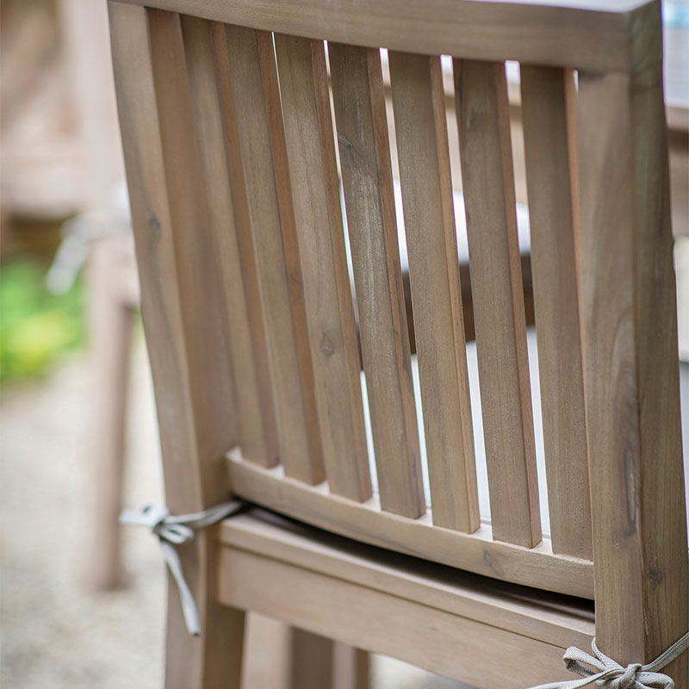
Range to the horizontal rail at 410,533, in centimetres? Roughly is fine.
123
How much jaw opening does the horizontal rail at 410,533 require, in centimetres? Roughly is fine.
4
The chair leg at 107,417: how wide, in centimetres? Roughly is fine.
4
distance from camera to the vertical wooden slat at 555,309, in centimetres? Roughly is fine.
107
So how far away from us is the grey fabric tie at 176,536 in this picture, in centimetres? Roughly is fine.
136
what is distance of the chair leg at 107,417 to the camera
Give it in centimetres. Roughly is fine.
226
